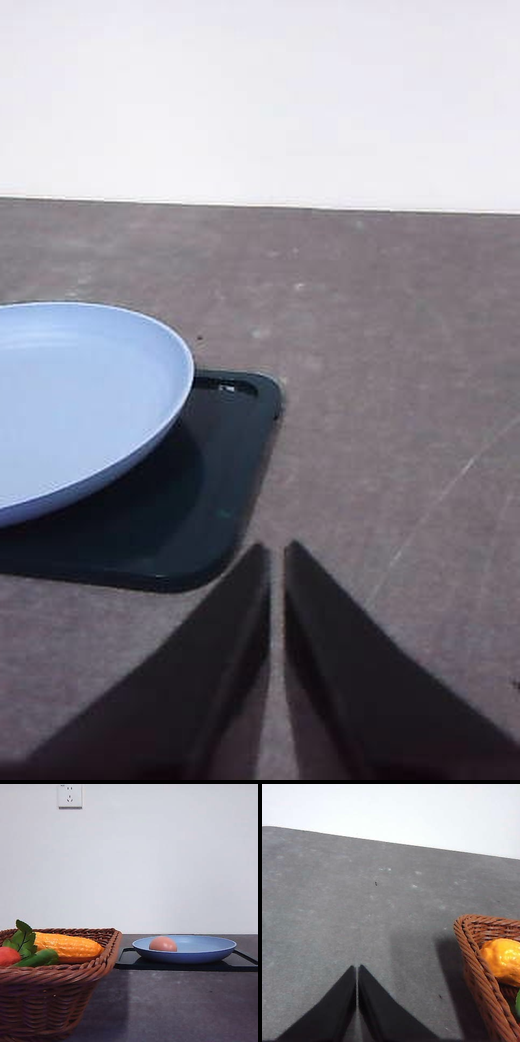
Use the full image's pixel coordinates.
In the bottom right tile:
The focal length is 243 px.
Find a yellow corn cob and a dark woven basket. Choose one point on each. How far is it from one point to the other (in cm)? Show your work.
Yellow corn cob: at (503, 959), depth ≈ 25.0 cm
Dark woven basket: at (483, 971), depth ≈ 21.3 cm
Gap in the image plane ≈ 3.9 cm
Depth gap = 25.0 − 21.3 = 3.7 cm
Straight-line distance = √(gap in the image plane² + depth gap²) = √(3.9² + 3.7²) = 5.4 cm
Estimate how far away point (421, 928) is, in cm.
37.4
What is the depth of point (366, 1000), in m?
0.090
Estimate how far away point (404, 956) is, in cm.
31.8
